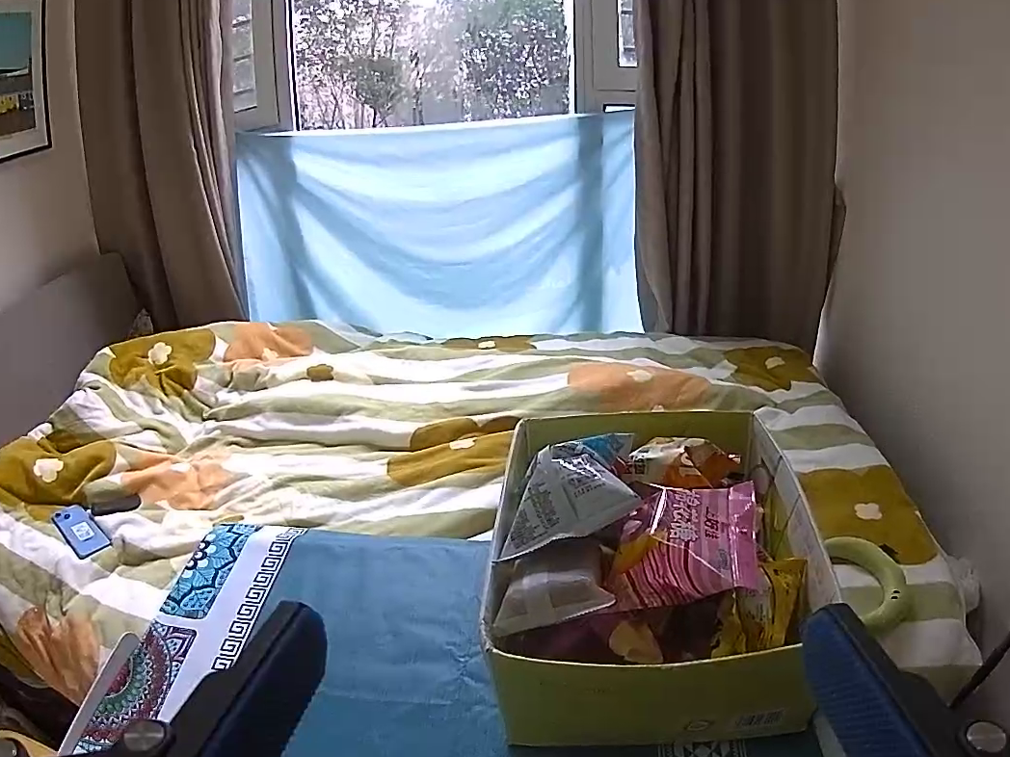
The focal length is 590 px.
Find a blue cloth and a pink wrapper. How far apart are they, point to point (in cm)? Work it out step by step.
Blue cloth: pixel (469, 228), depth ~ 160.9 cm
Pink wrapper: pixel (689, 545), depth ~ 38.3 cm
Gap in the image plane ~ 76.8 cm
Depth gap = 160.9 - 38.3 = 122.6 cm
Distance = sqrt(gap in the image plane**2 + depth gap**2) = sqrt(76.8**2 + 122.6**2) = 144.7 cm
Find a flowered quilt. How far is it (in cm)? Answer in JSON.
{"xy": [277, 424], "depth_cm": 114.3}
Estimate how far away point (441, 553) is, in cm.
60.5
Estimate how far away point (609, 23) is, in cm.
131.0
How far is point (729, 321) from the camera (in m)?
1.618
